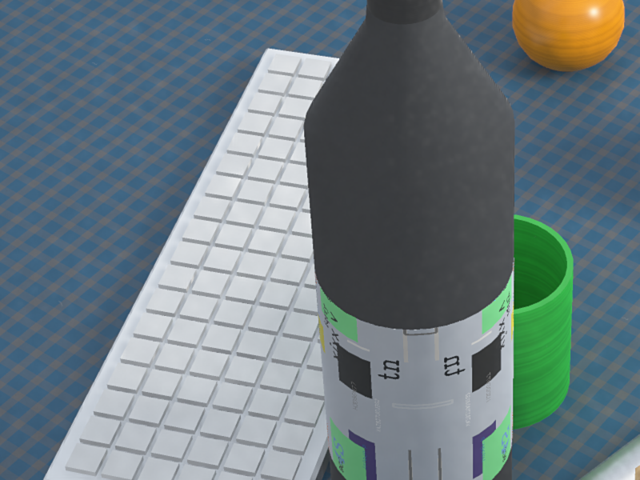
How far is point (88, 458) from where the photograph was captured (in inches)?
41.29

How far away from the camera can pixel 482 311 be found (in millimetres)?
914

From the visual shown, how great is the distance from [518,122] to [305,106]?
0.126m

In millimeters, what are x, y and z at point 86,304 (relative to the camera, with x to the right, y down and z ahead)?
(-127, 35, 1154)

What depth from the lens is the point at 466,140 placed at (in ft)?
2.807

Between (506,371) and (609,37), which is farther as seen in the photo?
(609,37)

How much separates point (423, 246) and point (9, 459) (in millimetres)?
302

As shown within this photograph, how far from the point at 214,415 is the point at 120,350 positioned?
0.073 metres

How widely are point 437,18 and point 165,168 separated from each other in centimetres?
42.0

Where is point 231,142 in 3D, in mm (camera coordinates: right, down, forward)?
(-51, -56, 1221)

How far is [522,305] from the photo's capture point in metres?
1.103

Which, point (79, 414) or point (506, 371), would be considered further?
point (79, 414)

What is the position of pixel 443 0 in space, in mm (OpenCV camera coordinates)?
(78, -151, 1340)

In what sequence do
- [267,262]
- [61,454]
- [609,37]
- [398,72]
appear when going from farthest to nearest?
[609,37]
[267,262]
[61,454]
[398,72]

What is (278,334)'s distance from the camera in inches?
43.67

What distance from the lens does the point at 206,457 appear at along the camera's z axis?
1.045 metres

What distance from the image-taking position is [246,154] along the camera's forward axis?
47.83 inches

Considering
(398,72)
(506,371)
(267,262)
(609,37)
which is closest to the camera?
(398,72)

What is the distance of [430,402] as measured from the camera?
0.938 m

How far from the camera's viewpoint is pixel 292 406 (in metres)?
1.067

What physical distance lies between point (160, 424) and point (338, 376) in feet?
0.483

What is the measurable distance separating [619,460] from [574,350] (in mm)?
104

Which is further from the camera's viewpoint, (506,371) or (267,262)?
(267,262)
